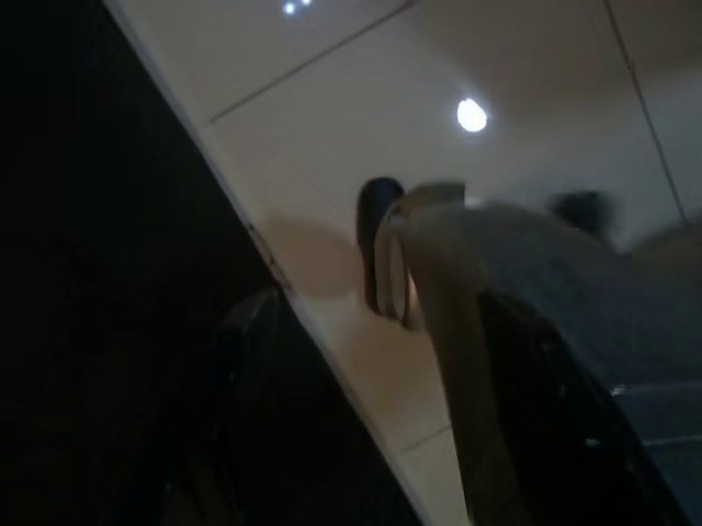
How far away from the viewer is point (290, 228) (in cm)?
62.5

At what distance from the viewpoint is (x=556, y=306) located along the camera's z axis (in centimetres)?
13.2

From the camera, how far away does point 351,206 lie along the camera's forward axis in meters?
0.628

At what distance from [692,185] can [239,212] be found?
623 millimetres

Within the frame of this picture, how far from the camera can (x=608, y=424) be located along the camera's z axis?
69 mm

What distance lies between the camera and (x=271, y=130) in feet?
1.978

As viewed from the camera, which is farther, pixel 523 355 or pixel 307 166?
pixel 307 166

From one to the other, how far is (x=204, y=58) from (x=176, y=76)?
45mm

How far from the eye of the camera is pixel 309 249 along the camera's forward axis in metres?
0.632

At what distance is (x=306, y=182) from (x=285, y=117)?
0.091m

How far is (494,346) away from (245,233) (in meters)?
0.531

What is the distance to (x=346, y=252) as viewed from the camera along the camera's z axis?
0.635m

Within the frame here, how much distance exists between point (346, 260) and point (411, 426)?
0.946 ft

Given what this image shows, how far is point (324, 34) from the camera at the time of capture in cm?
57.0

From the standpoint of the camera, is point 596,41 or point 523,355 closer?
point 523,355

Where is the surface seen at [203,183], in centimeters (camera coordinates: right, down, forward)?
(-19.7, -10.7, 58.5)

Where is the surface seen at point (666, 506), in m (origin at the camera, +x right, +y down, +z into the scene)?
(0.044, 0.034, 0.061)

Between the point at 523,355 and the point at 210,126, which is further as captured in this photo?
the point at 210,126

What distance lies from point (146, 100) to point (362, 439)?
57.2 cm

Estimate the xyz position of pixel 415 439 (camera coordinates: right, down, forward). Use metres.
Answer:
(0.102, 0.281, 0.698)

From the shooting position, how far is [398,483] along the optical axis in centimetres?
69.9
